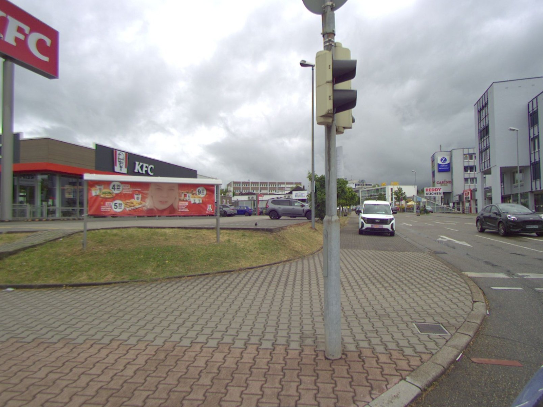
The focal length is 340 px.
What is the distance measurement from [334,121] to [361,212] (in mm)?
15752

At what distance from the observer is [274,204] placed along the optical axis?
26424 mm

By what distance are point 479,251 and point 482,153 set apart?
47.4m

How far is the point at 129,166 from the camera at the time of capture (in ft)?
100

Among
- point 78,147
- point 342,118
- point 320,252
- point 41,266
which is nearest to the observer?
point 342,118

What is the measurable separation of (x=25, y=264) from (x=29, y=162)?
1999 centimetres

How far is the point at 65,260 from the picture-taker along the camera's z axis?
23.0 ft

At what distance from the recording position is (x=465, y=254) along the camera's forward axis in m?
9.74

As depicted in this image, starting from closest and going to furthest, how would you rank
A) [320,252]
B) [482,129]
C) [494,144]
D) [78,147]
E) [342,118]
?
[342,118] → [320,252] → [78,147] → [494,144] → [482,129]

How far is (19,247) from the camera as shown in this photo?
24.7 ft

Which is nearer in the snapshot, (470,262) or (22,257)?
(22,257)

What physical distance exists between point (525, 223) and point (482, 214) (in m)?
3.14

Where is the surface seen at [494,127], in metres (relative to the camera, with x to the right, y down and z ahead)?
(29.42, -9.69, 43.34)

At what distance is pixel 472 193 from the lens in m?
69.5

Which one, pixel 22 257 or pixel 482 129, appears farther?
pixel 482 129

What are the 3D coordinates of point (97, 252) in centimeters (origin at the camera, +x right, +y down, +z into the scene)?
(-379, 102, 751)

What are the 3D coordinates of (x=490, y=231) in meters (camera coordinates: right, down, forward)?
(11.69, 1.41, 17.56)

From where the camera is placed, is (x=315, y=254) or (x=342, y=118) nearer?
(x=342, y=118)

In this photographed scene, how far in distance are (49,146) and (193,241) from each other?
1908 cm

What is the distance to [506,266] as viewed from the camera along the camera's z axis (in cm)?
772

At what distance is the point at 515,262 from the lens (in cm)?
831

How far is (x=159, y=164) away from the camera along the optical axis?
3501 cm

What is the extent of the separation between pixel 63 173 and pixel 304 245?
813 inches
